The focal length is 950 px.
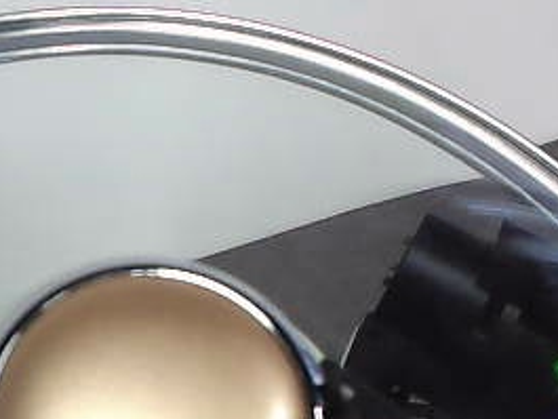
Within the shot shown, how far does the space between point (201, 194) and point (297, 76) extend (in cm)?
84.2

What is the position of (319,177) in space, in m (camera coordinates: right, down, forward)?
(0.045, -0.036, 1.105)

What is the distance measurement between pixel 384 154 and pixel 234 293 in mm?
1034

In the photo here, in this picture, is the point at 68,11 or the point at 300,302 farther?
the point at 300,302

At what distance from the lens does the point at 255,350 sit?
0.106 m

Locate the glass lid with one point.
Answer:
(91,116)

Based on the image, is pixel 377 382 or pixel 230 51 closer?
pixel 230 51

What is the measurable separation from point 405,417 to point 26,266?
91.5 centimetres

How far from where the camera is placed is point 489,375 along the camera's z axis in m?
0.452

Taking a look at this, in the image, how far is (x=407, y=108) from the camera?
0.655ft

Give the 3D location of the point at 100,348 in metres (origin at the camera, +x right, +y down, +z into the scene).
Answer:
(-0.019, 0.015, 0.103)

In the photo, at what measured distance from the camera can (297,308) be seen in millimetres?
967

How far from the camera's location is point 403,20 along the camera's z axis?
3.442 feet

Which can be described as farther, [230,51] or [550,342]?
[550,342]

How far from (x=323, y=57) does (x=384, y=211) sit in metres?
0.914

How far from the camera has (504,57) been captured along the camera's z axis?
44.71 inches

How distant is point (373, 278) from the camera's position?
1000 mm

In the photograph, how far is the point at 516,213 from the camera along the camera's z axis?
0.691ft
